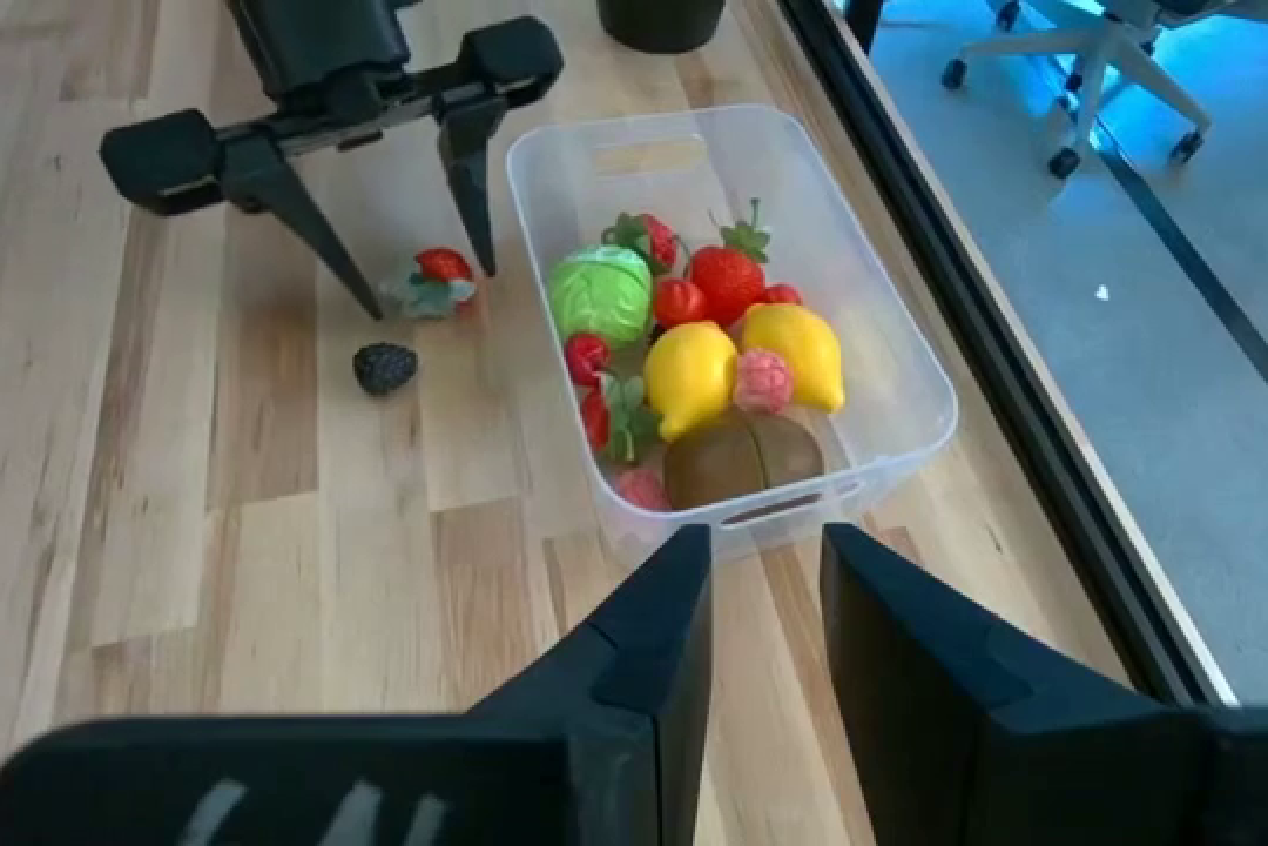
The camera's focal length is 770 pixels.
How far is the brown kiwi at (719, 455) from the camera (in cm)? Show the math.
Physical span ≈ 6.3 cm
Endpoints: (662, 470), (808, 434)
Apparent span = √((808 - 662)² + (470 - 434)²) = 150 px
Depth = focal length × physical span / apparent span = 770 × 6.3 / 150 = 32.3 cm
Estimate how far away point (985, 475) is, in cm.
36.4
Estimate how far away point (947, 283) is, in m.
0.408
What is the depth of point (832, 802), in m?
0.282
